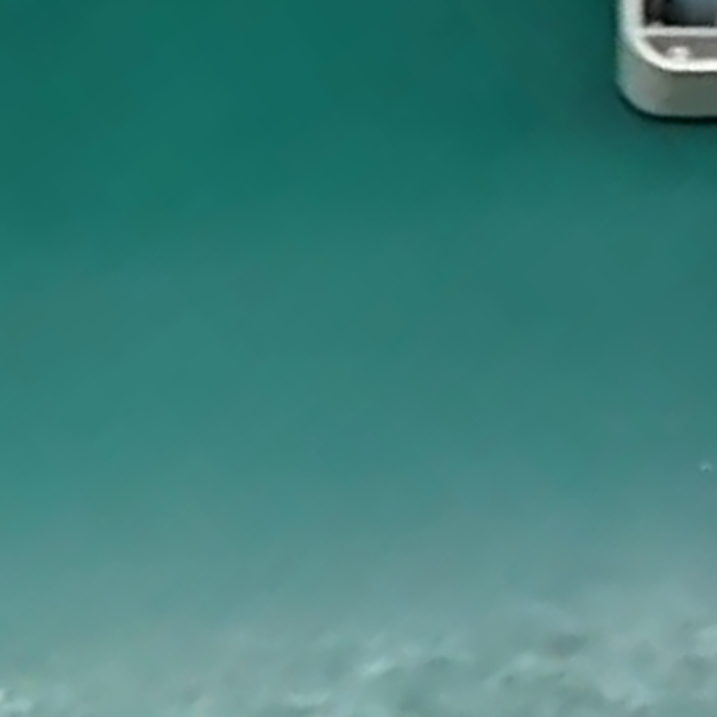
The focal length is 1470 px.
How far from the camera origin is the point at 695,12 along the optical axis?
425 mm

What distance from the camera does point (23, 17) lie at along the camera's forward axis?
46.9 centimetres

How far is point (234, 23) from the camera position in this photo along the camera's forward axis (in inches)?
18.34

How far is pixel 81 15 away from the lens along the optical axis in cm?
46.9
